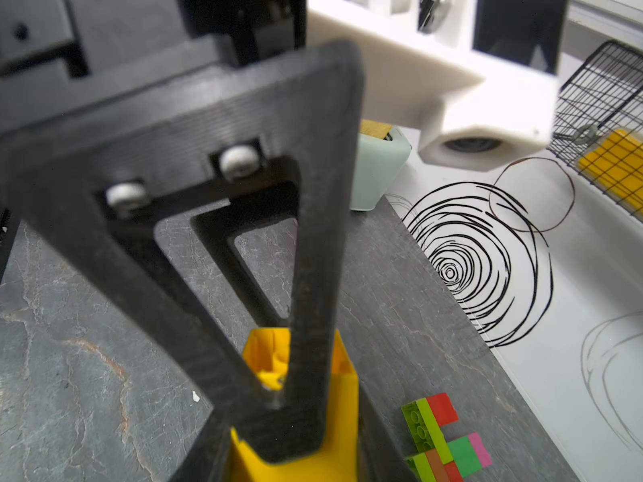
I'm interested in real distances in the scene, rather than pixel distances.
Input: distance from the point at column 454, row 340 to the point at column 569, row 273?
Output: Roughly 7.7 inches in a straight line.
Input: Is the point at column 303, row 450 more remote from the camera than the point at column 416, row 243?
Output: No
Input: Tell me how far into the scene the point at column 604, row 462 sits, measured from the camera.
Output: That's 17.0 inches.
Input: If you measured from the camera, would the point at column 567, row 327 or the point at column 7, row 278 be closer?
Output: The point at column 7, row 278, I think.
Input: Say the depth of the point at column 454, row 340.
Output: Approximately 20.3 inches.
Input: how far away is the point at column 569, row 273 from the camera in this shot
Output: Somewhere near 18.3 inches.
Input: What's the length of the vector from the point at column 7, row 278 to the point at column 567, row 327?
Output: Approximately 30.0 inches.
